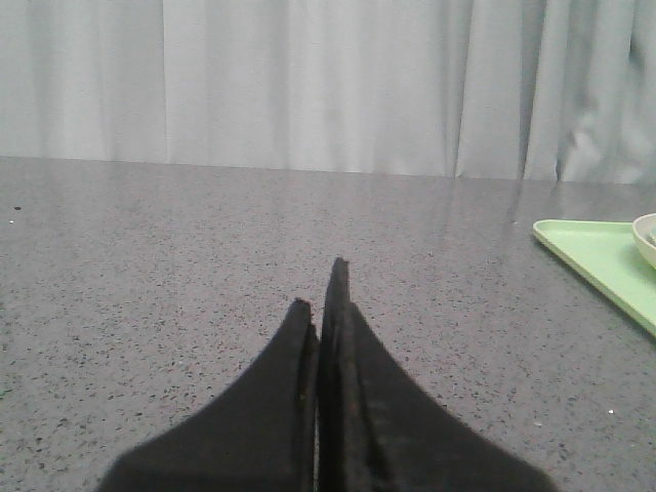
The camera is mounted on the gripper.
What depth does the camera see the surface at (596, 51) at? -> about 75 cm
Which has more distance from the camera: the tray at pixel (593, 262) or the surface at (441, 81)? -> the surface at (441, 81)
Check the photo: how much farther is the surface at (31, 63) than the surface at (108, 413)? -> about 47 cm
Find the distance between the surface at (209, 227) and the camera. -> about 51 cm
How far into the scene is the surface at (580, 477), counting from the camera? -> about 22 cm
